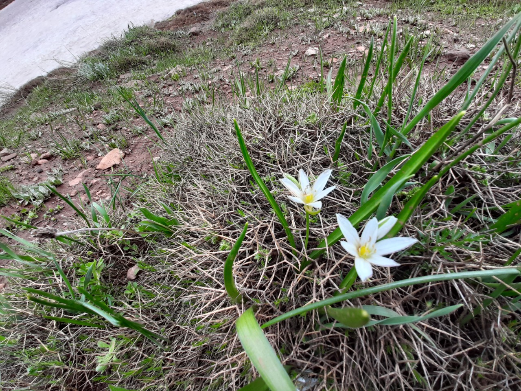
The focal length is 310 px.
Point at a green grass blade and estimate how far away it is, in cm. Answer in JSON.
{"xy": [396, 179], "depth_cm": 13.4}
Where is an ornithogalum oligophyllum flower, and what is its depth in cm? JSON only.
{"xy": [372, 244], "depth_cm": 12.4}
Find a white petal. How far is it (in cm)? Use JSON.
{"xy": [394, 245], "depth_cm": 11.8}
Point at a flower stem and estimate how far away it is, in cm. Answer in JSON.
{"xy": [307, 231], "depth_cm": 14.6}
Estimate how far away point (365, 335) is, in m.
0.14
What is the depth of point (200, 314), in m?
0.17
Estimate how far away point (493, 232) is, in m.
0.15
